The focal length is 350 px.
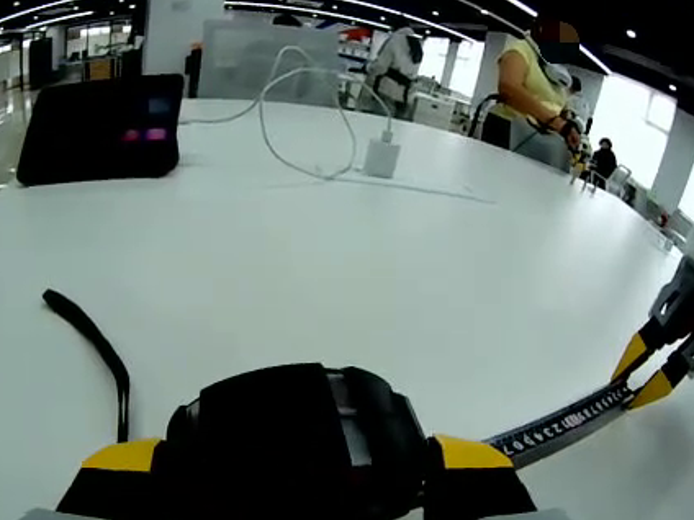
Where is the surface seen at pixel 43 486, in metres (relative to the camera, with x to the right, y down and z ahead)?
(-0.142, 0.107, 0.089)

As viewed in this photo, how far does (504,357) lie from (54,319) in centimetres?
33.6

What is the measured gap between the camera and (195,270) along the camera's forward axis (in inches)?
9.95

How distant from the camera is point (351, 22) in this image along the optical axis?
566.0cm

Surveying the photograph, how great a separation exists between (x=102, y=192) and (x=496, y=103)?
5.278 feet

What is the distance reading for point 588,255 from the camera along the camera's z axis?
0.504 metres

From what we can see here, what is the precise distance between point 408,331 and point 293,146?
0.437m

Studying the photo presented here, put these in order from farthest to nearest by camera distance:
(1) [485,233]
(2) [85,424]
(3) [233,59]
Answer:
(3) [233,59], (1) [485,233], (2) [85,424]

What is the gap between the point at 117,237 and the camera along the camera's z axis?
0.872ft

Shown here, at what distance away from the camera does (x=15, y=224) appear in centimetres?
24.6

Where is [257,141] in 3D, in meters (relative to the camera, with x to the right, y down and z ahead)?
(-0.153, -0.212, 0.575)

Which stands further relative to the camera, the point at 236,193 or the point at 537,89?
the point at 537,89

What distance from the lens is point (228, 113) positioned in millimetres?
760

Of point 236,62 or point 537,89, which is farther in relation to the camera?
point 537,89

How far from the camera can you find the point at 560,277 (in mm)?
396

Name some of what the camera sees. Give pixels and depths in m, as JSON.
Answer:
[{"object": "case", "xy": [293, 460], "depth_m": 0.071}]

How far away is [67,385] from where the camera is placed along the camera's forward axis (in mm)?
142

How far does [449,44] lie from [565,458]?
24.422 ft
